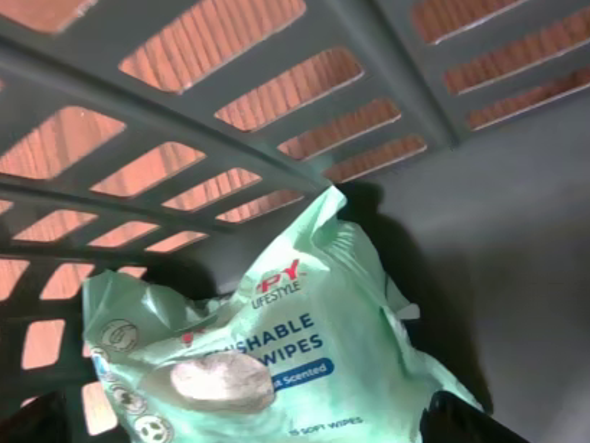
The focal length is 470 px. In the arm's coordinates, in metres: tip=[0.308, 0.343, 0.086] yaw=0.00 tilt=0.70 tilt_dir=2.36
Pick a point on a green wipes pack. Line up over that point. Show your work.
Green wipes pack: pixel (283, 368)
Where the gripper would land: (303, 384)
Gap right in the image ~ -0.005 m
Gap up in the image ~ 0.004 m
Image right, in the arm's axes = (cos(yaw), sin(yaw)) = (cos(0.00), sin(0.00)) = (1.000, 0.000)
Image up, in the arm's axes = (-sin(yaw), cos(yaw)) = (0.000, 1.000)
Move = gap right * image right + gap up * image up = -0.005 * (1.000, 0.000) + 0.004 * (0.000, 1.000) = (-0.005, 0.004) m
New position = tip + move = (0.308, 0.343) + (-0.005, 0.004) = (0.303, 0.347) m
Length of the move = sqrt((-0.005)**2 + 0.004**2) = 0.006 m
Lined up to begin with (within 0.02 m)? 0.006 < 0.02, so yes
